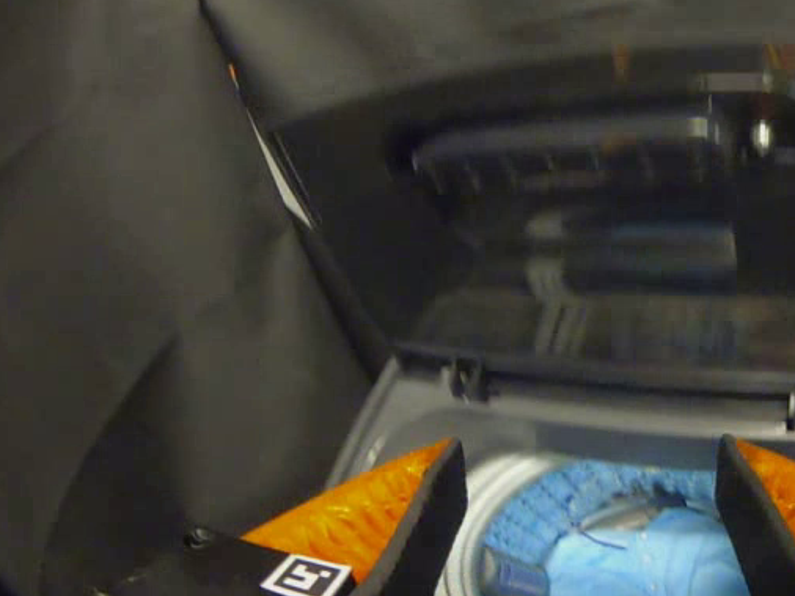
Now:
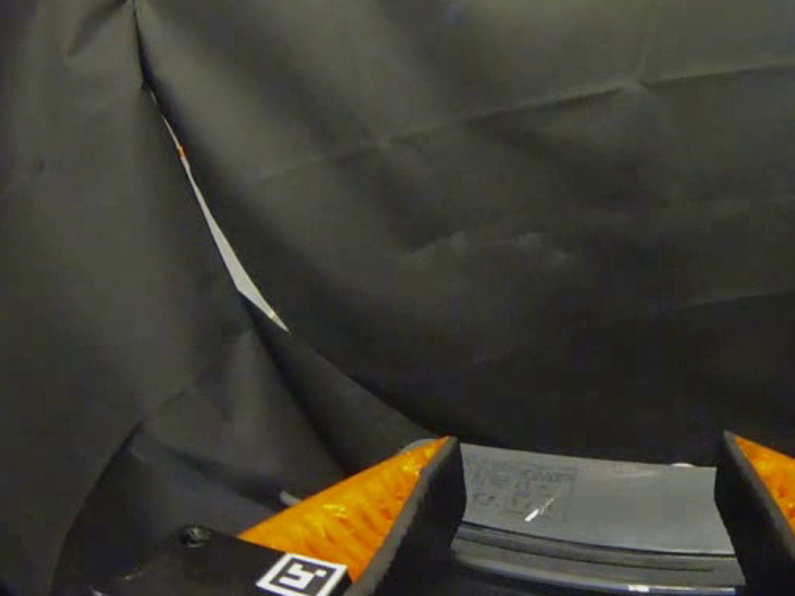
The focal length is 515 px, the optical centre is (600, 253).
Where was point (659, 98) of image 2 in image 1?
[674, 10]
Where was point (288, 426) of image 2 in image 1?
[319, 330]
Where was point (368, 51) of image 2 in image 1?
out of view
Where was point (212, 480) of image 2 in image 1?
[241, 390]
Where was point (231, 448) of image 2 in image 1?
[262, 356]
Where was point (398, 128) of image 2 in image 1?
[435, 42]
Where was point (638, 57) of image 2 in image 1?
out of view
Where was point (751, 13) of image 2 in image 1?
out of view
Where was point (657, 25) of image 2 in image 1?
out of view
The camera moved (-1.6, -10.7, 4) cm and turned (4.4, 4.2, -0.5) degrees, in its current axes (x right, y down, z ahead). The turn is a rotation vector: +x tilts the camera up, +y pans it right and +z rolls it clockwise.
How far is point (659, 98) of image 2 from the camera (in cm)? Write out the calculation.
Same point in image 1: (674, 10)
Lens distortion: too large to triangulate
Depth ≈ 61.5 cm
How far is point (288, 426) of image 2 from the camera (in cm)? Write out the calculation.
Same point in image 1: (319, 330)
Lens distortion: too large to triangulate
Depth ≈ 61.2 cm
